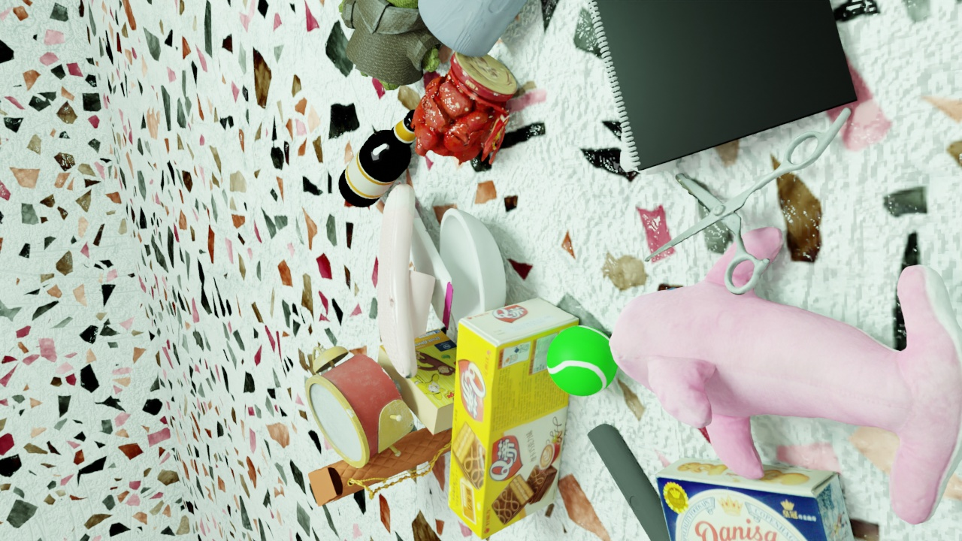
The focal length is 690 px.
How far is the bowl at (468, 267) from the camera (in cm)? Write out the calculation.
Opposite edges: (452, 207), (473, 316)
Real span ≈ 11.9 cm
Span in pixels = √((473 − 452)² + (316 − 207)²) = 111 px
Distance = focal length × real span / span in pixels = 690 × 11.9 / 111 = 74.0 cm
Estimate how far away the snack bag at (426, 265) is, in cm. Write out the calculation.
Opposite edges: (405, 185), (446, 329)
Real span ≈ 18.0 cm
Span in pixels = √((446 − 405)² + (329 − 185)²) = 150 px
Distance = focal length × real span / span in pixels = 690 × 18.0 / 150 = 82.8 cm
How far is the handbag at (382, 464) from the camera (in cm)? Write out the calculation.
Opposite edges: (309, 487), (450, 440)
Real span ≈ 18.9 cm
Span in pixels = √((450 − 309)² + (487 − 440)²) = 149 px
Distance = focal length × real span / span in pixels = 690 × 18.9 / 149 = 87.5 cm
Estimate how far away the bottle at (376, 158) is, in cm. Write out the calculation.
Opposite edges: (414, 111), (343, 198)
Real span ≈ 13.8 cm
Span in pixels = √((414 − 343)² + (198 − 111)²) = 112 px
Distance = focal length × real span / span in pixels = 690 × 13.8 / 112 = 85.0 cm
